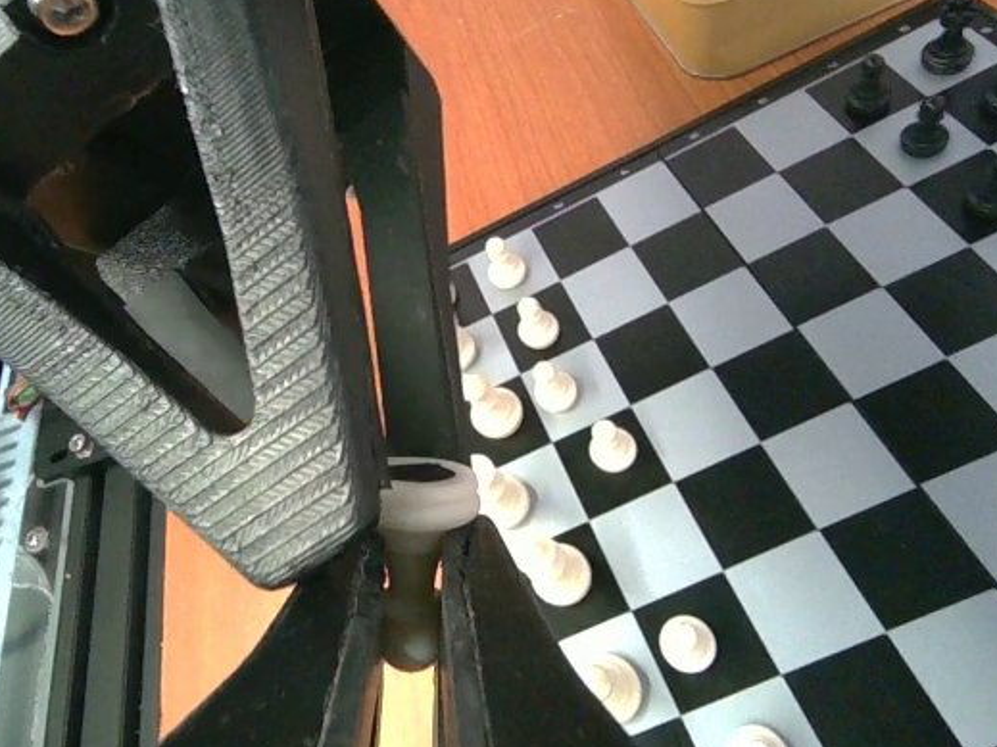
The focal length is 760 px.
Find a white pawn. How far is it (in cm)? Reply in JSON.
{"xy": [508, 267], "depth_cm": 31.7}
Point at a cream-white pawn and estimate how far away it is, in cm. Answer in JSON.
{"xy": [494, 406], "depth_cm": 28.9}
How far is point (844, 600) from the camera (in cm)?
21.9
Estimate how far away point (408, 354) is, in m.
0.108
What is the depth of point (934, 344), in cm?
24.5
